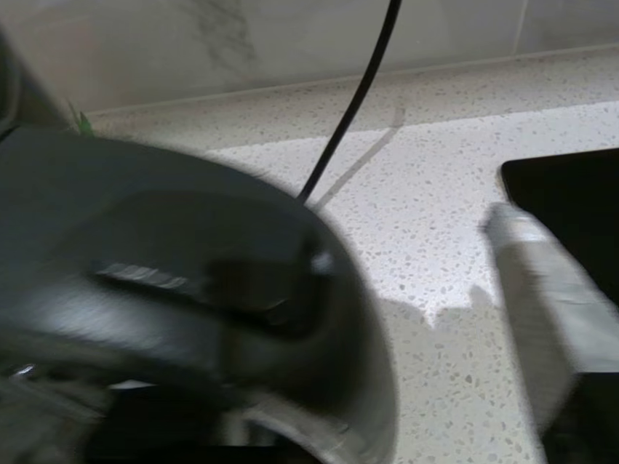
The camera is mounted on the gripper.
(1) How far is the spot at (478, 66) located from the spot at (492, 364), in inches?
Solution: 9.0
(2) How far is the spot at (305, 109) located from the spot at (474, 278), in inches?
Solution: 7.4
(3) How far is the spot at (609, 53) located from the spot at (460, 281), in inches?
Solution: 8.7
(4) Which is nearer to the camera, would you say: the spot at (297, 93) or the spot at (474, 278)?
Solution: spot at (474, 278)
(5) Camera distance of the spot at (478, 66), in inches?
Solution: 14.3
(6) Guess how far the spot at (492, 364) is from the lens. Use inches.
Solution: 10.8
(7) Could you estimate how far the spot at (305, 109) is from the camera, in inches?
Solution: 15.2
